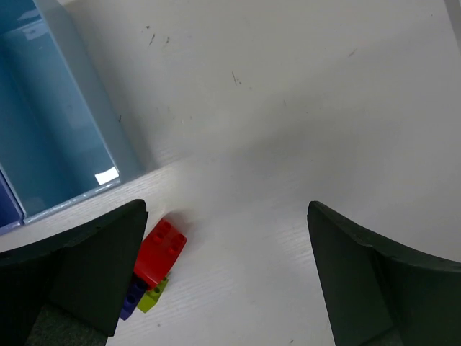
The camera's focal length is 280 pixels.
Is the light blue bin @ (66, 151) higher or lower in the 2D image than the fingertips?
Higher

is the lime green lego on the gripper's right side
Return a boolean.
False

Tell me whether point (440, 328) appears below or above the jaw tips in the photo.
Below

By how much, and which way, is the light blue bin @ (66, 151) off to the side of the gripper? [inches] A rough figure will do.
left by 6

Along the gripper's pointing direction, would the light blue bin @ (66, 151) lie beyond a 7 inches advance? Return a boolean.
False

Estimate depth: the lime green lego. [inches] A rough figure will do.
10

